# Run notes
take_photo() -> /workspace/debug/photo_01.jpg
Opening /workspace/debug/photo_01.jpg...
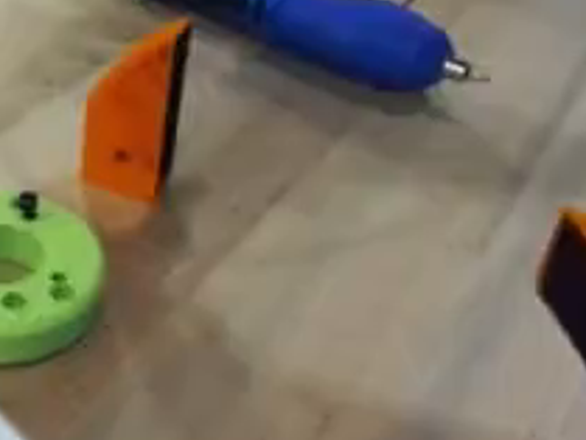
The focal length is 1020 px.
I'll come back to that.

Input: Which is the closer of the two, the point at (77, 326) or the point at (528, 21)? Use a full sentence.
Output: Of the point at (77, 326) and the point at (528, 21), the one in front from the camera's view is the point at (77, 326).
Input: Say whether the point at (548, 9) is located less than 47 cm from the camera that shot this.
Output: No
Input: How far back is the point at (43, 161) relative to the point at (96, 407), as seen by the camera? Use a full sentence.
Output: Subtracting the depth of the point at (96, 407) from that of the point at (43, 161) gives 11.4 cm.
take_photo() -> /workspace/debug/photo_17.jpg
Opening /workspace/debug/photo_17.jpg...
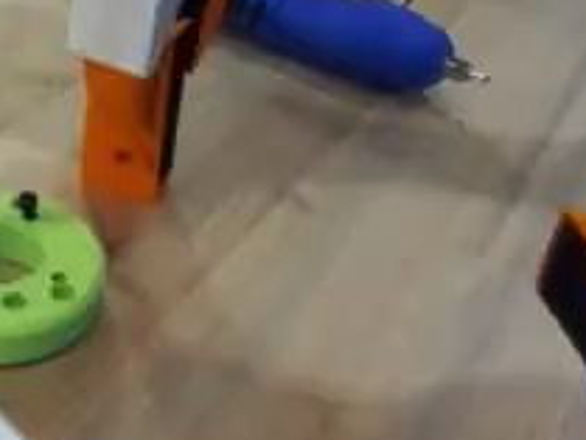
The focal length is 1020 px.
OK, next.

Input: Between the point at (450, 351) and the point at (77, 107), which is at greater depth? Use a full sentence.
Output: Looking at the point at (450, 351) and the point at (77, 107), the one further back is the point at (77, 107).
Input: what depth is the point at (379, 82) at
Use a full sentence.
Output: From the viewpoint of this photo, the point at (379, 82) is 58.0 cm away.
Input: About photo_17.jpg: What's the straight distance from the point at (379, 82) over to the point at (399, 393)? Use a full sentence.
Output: As the crow flies, the point at (379, 82) to the point at (399, 393) is 22.3 cm.
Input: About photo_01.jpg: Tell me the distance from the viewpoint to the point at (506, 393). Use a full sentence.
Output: The camera sees the point at (506, 393) at a depth of 42.0 cm.
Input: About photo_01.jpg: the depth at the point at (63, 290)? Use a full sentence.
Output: Judging by eye, the point at (63, 290) is 39.2 cm from the camera.
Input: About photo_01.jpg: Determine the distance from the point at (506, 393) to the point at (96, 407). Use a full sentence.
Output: The point at (506, 393) and the point at (96, 407) sit about 15.9 cm from each other.
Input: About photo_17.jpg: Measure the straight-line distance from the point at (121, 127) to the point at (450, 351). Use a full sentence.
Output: The distance separating the point at (121, 127) and the point at (450, 351) is roughly 16.5 cm.
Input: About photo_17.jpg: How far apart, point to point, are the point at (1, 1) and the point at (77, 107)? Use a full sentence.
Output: The real-world distance between the point at (1, 1) and the point at (77, 107) is approximately 13.1 cm.
